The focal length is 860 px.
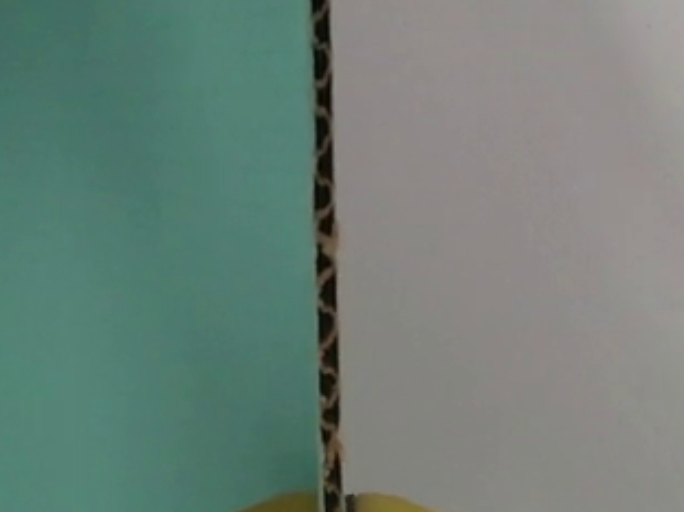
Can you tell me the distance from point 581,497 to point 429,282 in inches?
2.74

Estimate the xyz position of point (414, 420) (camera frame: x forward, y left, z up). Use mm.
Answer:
(221, -18, -42)

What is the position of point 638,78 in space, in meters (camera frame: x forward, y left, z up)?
(0.249, -0.087, 0.052)

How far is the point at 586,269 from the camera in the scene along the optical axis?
9.34 inches

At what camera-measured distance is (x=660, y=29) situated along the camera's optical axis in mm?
253

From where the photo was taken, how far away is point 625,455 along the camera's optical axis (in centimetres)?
23.3

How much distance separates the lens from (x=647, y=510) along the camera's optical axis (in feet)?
0.761

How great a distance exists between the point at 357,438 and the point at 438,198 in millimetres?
66

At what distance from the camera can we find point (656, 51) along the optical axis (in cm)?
25.2

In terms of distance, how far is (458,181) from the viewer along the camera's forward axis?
232 millimetres

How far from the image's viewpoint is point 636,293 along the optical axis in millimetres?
240

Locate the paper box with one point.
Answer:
(141, 137)

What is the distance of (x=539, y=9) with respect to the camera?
0.245 meters

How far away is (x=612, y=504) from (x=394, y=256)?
0.289 feet

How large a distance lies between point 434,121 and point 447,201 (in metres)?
0.022
